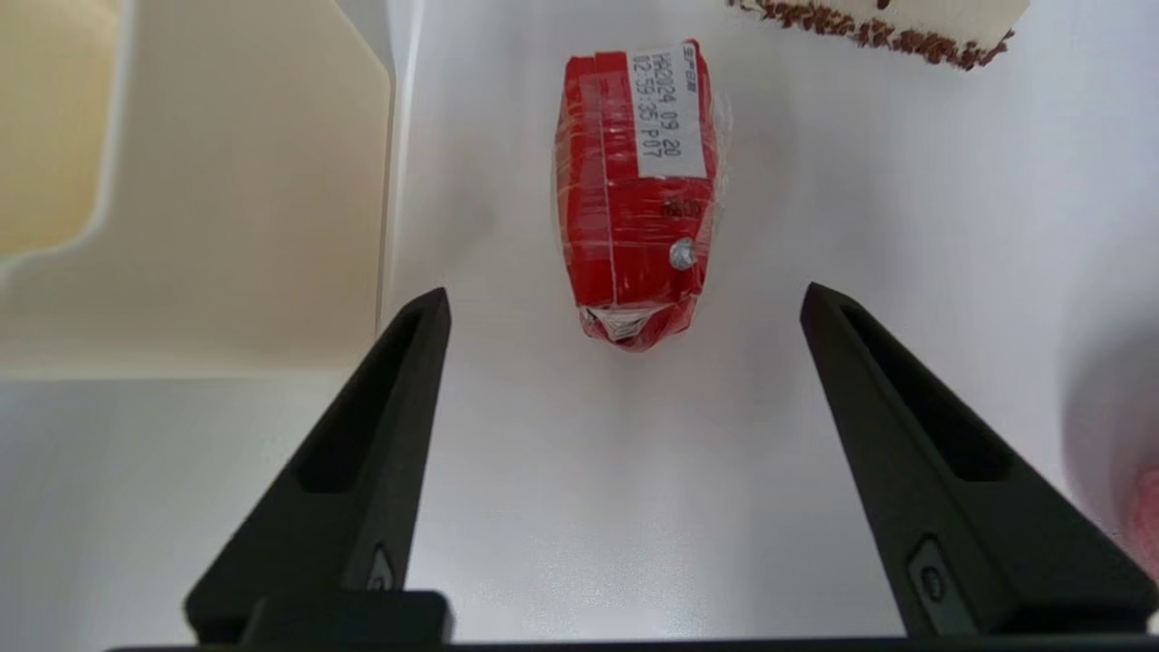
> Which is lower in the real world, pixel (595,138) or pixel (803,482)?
pixel (803,482)
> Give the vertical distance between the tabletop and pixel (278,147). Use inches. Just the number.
2.6
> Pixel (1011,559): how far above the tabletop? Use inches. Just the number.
4.6
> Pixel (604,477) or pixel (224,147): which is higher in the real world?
pixel (224,147)
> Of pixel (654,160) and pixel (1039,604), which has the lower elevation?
pixel (654,160)
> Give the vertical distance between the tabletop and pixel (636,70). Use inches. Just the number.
3.5
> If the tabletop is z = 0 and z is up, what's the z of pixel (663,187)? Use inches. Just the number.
3.5
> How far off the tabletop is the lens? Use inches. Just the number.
7.4
